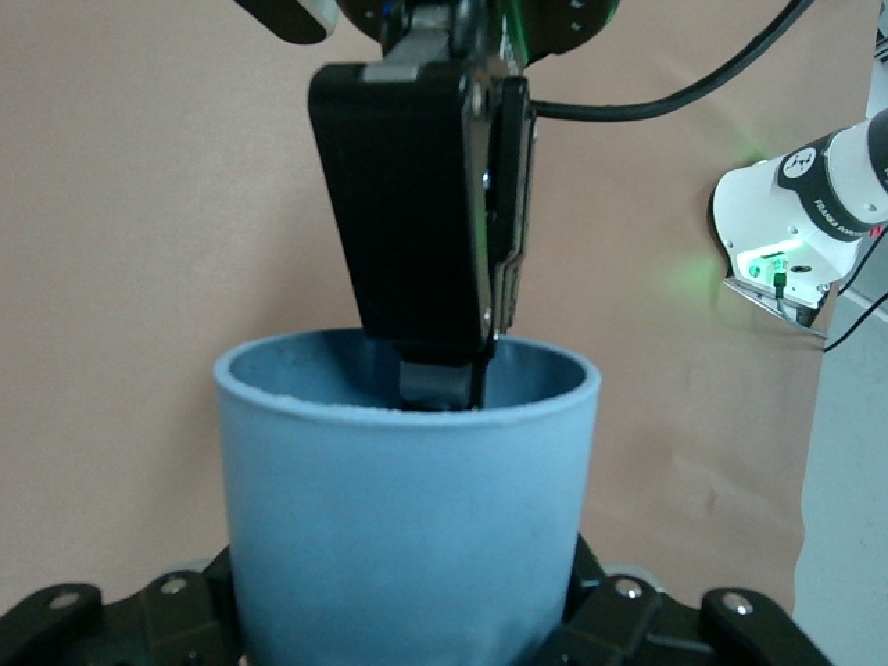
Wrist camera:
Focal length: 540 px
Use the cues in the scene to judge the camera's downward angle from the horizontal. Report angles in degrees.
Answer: 67
